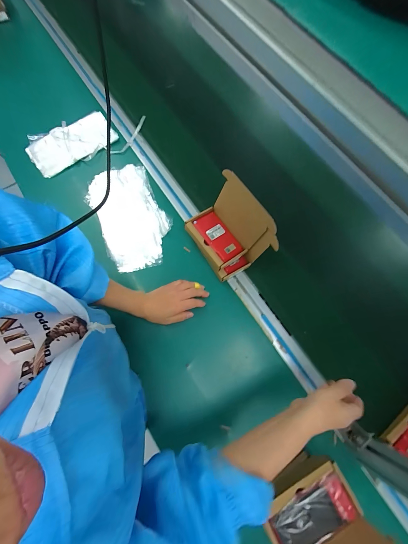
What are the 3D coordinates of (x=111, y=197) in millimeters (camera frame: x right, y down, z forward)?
(-231, -186, 585)

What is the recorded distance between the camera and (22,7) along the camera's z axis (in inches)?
32.45

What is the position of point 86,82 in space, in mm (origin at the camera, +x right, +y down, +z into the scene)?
(-428, -688, 856)

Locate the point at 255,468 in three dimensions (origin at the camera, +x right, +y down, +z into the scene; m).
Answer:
(0.063, 0.240, 0.287)

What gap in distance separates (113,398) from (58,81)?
1145 mm

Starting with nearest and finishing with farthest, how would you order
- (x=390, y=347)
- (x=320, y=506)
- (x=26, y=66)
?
(x=320, y=506) → (x=390, y=347) → (x=26, y=66)

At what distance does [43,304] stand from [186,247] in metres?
0.401

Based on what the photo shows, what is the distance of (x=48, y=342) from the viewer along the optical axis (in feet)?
0.681

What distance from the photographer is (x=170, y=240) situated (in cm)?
56.9

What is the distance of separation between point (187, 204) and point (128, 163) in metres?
0.185

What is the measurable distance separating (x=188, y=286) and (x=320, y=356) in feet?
1.422

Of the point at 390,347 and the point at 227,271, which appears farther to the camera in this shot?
the point at 390,347

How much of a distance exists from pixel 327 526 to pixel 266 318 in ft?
1.069

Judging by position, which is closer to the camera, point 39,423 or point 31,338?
point 39,423

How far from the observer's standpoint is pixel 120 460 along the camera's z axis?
0.222 metres

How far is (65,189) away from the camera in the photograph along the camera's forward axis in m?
0.599

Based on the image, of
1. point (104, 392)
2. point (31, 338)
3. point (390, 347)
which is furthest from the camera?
point (390, 347)

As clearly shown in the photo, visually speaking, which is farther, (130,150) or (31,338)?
(130,150)

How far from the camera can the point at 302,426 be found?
311 millimetres

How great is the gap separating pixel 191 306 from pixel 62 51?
99.4 centimetres

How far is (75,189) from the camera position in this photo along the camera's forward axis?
59.7cm

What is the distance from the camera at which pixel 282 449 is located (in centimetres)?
29.7

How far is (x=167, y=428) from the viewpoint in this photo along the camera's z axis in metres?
0.475
